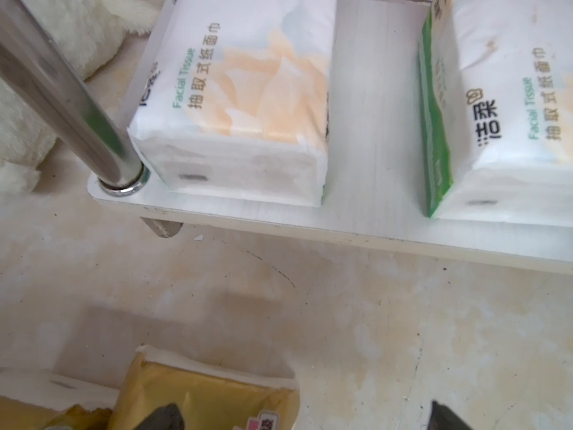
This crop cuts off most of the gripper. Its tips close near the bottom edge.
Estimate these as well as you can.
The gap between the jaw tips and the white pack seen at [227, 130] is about 10.9 centimeters.
